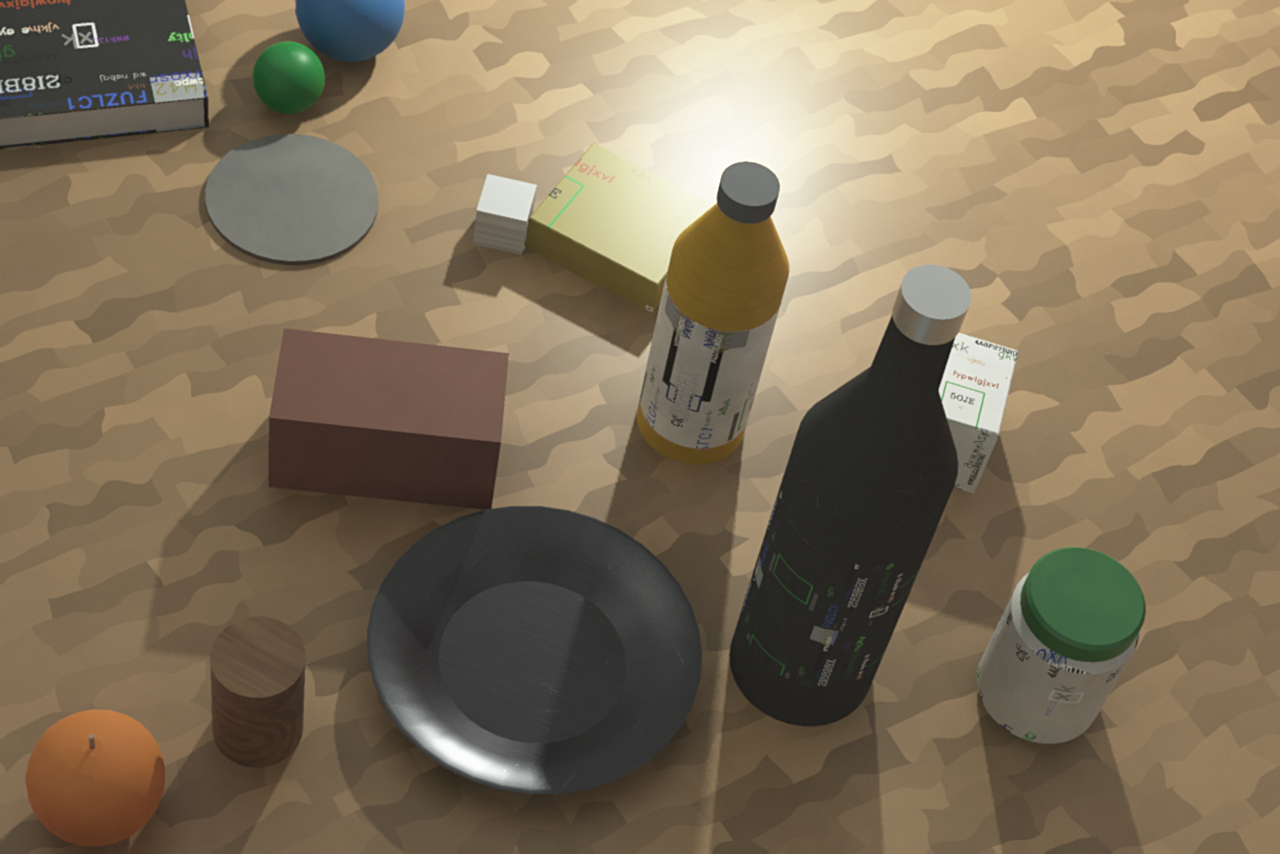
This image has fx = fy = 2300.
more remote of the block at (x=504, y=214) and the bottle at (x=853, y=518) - The block
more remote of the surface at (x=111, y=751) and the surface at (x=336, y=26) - The surface at (x=336, y=26)
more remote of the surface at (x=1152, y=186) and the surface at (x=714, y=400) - The surface at (x=1152, y=186)
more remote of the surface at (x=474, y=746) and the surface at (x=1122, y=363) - The surface at (x=1122, y=363)
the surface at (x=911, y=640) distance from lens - 1.2 metres
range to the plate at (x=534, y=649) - 1.2 metres
